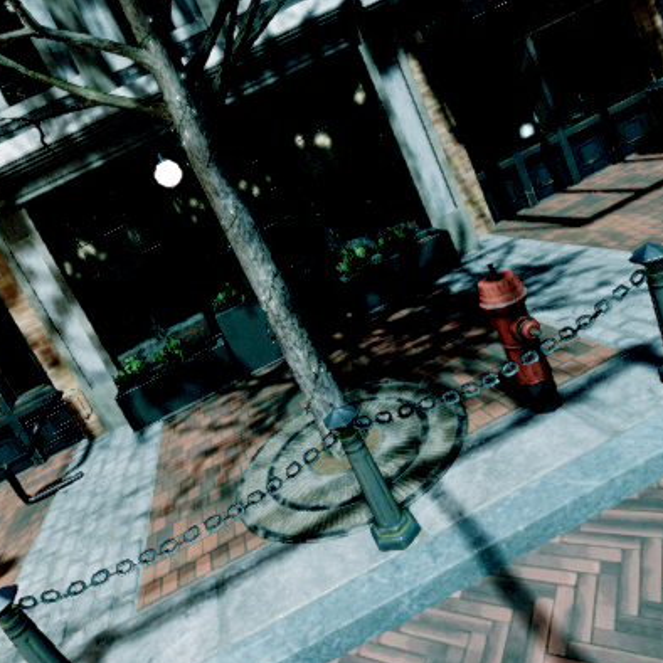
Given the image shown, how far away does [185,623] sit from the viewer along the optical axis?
3.33m

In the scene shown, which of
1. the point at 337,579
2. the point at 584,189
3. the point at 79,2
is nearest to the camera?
the point at 337,579

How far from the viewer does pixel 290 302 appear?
3853 millimetres

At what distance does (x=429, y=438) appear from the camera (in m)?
4.00

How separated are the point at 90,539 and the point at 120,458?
4.60 ft

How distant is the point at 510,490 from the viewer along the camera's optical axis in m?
3.28

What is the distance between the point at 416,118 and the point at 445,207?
122 centimetres

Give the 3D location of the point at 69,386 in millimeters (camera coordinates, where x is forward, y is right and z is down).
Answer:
(6671, -3391, 696)

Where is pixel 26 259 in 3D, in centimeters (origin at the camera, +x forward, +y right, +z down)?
(618, -377, -88)

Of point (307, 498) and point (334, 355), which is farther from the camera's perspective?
point (334, 355)

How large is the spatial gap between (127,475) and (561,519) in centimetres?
415

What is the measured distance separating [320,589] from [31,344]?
16.7 ft

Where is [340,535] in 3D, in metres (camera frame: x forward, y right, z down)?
(3.47, 0.03, 1.24)

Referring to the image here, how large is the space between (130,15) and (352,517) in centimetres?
346

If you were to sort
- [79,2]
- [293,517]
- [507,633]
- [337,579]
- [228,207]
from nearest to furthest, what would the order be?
1. [507,633]
2. [337,579]
3. [228,207]
4. [293,517]
5. [79,2]

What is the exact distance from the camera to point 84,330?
6.50m

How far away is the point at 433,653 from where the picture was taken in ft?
9.06

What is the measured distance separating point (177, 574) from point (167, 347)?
3.40 m

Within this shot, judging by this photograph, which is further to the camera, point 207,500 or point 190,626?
point 207,500

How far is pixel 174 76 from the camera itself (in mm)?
3225

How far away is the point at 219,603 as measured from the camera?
11.1ft

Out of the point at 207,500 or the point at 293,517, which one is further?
the point at 207,500

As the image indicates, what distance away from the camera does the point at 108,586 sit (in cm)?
396
